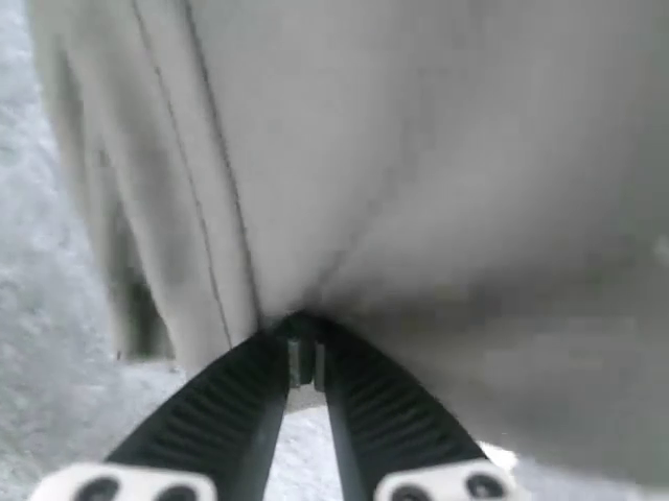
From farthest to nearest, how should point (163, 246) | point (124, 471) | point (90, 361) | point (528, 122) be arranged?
point (90, 361), point (163, 246), point (528, 122), point (124, 471)

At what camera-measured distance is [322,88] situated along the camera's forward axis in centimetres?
9.6

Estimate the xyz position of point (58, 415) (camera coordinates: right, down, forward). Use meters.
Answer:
(-0.101, 0.058, 0.166)

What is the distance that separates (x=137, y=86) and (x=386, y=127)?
52 mm

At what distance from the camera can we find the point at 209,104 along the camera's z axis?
0.10m

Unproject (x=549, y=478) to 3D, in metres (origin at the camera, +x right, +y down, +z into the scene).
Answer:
(0.067, 0.075, 0.155)

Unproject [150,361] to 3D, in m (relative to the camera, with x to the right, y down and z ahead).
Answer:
(-0.059, 0.034, 0.143)

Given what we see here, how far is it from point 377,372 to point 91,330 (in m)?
0.09

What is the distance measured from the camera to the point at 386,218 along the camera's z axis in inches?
4.34

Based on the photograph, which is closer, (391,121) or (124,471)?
(124,471)

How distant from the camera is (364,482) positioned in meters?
0.08

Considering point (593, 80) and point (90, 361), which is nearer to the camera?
point (593, 80)

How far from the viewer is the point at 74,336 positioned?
14.3 cm

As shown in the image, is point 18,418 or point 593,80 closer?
point 593,80

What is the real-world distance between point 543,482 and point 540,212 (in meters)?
0.10

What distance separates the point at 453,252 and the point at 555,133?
3.4cm

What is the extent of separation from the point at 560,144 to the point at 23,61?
0.373 feet

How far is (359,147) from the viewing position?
102mm

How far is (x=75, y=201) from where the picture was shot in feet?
0.39

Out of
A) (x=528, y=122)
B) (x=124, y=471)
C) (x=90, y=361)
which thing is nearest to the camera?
(x=124, y=471)

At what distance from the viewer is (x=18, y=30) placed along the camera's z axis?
0.10m

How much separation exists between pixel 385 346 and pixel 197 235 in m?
0.06

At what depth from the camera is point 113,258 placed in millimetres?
121
